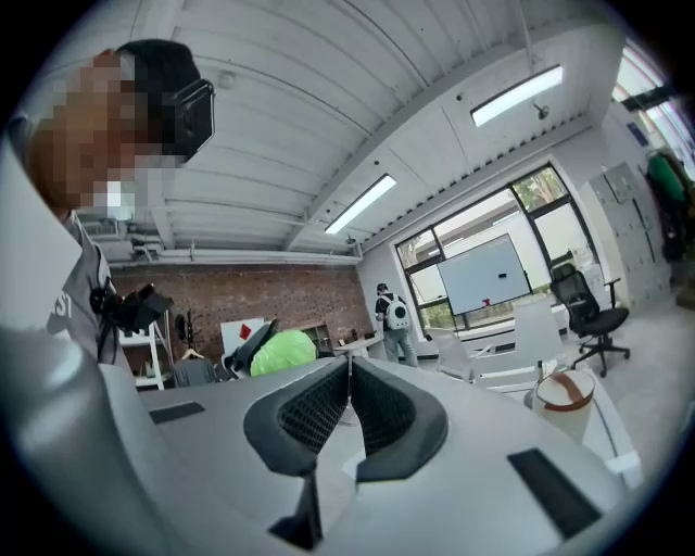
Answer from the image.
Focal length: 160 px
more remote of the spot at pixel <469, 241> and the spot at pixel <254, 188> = spot at pixel <469, 241>
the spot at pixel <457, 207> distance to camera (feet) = 8.1
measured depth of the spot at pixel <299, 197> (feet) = 6.2
